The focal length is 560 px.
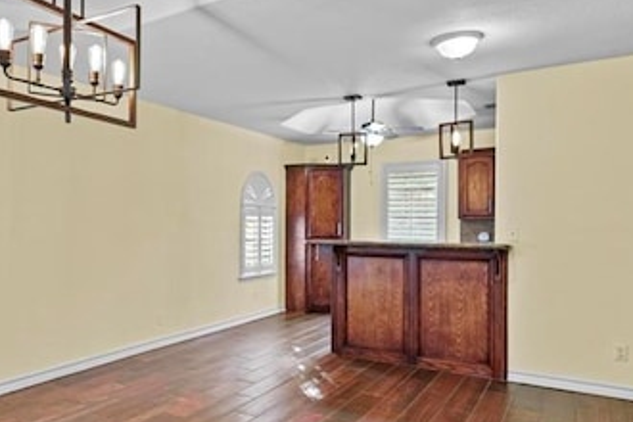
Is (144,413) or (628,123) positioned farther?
(628,123)

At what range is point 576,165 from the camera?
5.07 meters

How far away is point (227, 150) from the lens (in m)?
7.11

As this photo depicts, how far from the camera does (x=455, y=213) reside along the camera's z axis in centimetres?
808

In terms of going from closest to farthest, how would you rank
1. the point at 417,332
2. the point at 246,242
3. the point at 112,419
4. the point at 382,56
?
the point at 112,419, the point at 382,56, the point at 417,332, the point at 246,242

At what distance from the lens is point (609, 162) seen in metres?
4.98

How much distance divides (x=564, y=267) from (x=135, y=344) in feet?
13.0

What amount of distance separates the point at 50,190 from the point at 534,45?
3983 millimetres

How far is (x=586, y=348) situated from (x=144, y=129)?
14.4ft

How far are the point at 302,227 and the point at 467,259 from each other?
343 centimetres

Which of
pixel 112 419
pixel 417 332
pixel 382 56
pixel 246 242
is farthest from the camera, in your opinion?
pixel 246 242

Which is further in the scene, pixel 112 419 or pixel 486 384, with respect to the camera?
pixel 486 384

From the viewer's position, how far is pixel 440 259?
18.2 feet

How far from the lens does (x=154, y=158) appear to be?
578 cm

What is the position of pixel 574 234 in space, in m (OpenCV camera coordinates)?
(2.01, 0.17, 5.11)

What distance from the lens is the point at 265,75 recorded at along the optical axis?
16.2 ft

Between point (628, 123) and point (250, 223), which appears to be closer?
point (628, 123)

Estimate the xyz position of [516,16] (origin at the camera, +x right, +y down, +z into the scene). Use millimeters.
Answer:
(1217, -1246, 3814)

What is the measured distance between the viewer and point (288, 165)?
856cm

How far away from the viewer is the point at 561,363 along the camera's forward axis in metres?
5.18

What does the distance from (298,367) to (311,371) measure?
0.52ft

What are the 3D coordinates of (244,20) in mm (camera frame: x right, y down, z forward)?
(-482, -1247, 3548)

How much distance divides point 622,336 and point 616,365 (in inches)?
9.1
